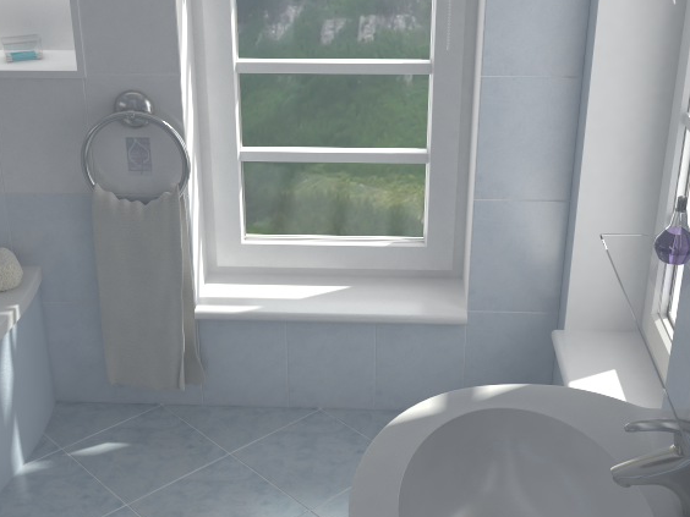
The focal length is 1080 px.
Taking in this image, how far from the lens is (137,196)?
2913 millimetres

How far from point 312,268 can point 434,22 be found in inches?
31.4

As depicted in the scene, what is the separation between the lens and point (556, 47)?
8.85 ft

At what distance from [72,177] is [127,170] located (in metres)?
0.15

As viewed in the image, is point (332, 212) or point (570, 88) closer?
point (570, 88)

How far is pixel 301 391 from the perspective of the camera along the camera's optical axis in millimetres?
3158

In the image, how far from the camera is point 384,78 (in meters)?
2.96

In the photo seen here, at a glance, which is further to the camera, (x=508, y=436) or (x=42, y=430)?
(x=42, y=430)

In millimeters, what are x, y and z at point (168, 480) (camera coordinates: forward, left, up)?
(2859, 470, -591)

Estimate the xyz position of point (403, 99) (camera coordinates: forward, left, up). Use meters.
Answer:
(2.98, -0.16, 0.43)

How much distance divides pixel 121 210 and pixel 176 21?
52cm

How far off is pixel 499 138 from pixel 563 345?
0.56 meters

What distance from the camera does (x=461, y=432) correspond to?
166cm

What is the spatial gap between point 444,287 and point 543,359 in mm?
347

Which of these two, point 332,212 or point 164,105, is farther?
point 332,212

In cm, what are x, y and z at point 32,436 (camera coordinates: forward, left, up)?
(297, 86, -49)

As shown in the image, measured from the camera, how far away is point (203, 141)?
10.0 feet

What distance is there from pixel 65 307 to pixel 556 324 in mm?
1384

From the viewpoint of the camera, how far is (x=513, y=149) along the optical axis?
2.81 meters

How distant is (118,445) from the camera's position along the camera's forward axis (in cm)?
300

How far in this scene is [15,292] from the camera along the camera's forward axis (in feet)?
9.41

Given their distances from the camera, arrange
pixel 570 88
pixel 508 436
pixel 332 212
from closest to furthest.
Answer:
pixel 508 436, pixel 570 88, pixel 332 212

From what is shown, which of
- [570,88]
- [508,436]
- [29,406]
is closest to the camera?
[508,436]
